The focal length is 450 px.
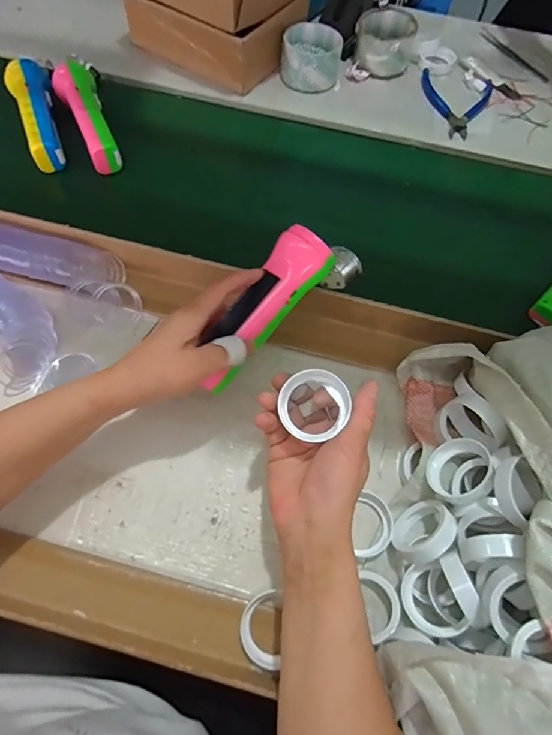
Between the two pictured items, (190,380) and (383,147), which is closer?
(190,380)

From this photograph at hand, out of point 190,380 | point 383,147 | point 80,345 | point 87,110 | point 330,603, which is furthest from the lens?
point 383,147

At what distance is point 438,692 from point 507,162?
0.631 meters

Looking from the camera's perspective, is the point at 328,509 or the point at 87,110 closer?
the point at 328,509

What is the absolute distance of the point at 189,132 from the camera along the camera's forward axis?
1.982 feet

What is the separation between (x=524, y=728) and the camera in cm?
23.7

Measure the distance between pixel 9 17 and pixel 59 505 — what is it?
770 millimetres

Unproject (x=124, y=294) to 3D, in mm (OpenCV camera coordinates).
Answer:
(-163, -79, 481)

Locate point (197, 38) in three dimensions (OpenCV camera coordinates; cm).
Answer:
(-10.6, -44.5, 60.2)

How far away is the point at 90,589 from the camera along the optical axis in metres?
0.376

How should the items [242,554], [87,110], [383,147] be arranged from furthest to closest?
[383,147] > [87,110] > [242,554]

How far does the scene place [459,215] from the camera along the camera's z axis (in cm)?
57.2

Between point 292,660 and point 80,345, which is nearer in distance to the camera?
point 292,660

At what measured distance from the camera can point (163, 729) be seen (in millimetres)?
302

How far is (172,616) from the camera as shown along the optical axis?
1.211 ft

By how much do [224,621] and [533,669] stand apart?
0.731 feet

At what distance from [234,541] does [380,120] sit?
1.923 feet

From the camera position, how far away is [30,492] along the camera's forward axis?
39.8cm

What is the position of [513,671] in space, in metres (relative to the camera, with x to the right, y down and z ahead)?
(0.133, 0.170, 0.249)

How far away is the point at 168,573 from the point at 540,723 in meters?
0.271

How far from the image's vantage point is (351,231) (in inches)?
21.52

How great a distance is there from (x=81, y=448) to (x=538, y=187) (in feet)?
2.132

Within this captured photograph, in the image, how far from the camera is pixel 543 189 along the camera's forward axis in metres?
0.599
